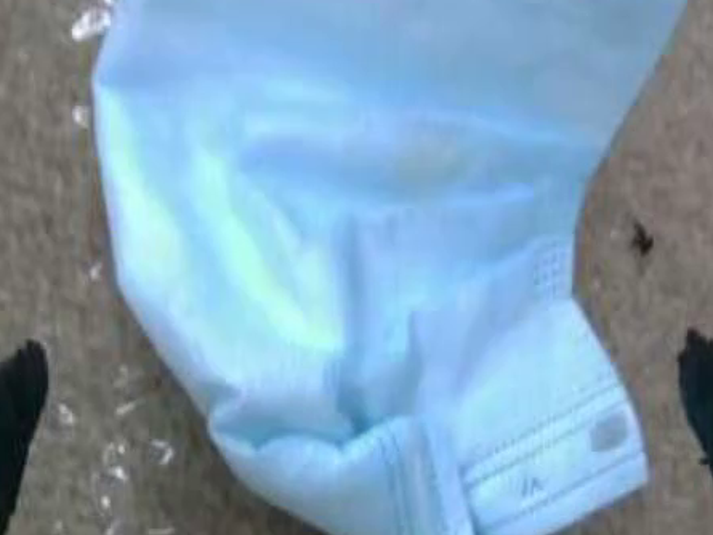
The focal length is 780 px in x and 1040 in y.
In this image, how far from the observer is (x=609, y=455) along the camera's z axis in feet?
0.542

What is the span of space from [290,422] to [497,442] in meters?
0.044

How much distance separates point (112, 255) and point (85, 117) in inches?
0.86

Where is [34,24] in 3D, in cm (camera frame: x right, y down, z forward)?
(-6.5, -3.7, 15.8)

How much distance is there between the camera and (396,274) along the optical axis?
0.528ft

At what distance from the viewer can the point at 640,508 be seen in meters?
0.194

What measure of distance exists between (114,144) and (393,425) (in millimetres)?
67

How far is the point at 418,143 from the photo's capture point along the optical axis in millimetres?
162

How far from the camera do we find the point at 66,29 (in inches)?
6.31

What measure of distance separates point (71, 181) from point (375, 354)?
0.217 feet

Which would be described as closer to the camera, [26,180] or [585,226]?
[26,180]

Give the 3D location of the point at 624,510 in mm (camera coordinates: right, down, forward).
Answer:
(65, 45, 192)

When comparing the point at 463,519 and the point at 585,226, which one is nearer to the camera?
the point at 463,519

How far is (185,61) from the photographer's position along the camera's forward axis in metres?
0.152

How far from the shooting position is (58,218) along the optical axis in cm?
15.3

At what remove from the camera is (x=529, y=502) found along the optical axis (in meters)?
0.160

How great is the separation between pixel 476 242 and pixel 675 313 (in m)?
0.071

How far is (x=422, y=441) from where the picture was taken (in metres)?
0.152

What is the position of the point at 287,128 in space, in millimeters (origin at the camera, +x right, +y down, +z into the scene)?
(-14, -20, 155)

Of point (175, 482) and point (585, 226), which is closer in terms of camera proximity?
point (175, 482)

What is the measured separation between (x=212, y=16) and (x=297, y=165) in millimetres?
26
